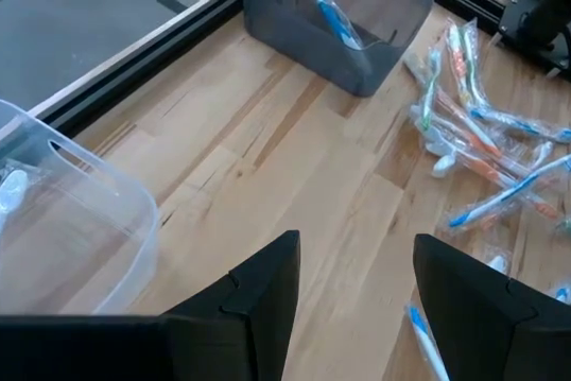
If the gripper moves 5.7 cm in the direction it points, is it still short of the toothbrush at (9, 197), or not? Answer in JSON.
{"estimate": true}
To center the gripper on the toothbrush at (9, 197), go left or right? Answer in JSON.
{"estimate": "left"}
